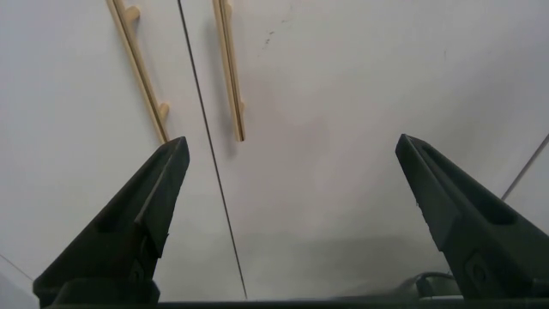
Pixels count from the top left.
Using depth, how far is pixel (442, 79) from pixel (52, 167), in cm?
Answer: about 44.2 cm
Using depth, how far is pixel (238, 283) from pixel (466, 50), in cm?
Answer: about 52.5 cm
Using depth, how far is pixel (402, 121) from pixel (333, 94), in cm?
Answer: about 8.7 cm
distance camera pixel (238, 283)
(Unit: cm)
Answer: about 55.4 cm
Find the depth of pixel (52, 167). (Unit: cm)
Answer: about 32.6 cm
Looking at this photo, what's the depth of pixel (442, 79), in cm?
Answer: about 26.8 cm
